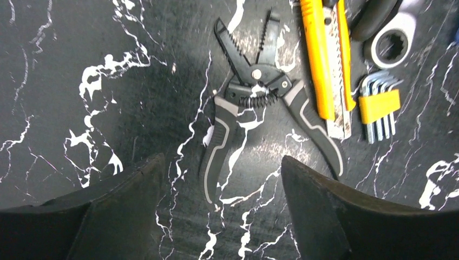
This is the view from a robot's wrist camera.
you're the gripper. is the yellow holder at 381,104 less than 0.07m from your fingertips? (Y/N) N.
you're the gripper. is the pliers at 260,73 less than 0.04m from your fingertips? (Y/N) N.
